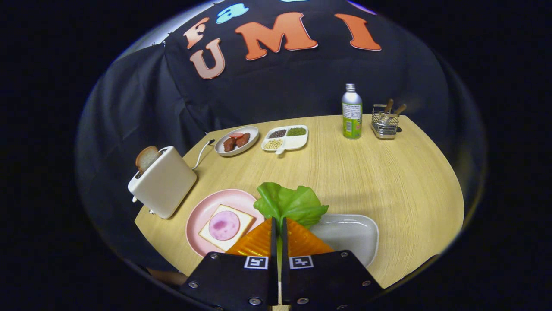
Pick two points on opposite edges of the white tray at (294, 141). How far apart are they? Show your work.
Actual size ≈ 15.9 cm
Opposite edges: (263, 140), (307, 136)
Size in the image = √((307 - 263)² + (140 - 136)²) = 44 px
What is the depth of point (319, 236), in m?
0.20
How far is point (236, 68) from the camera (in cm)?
59.1
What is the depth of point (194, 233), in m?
0.24
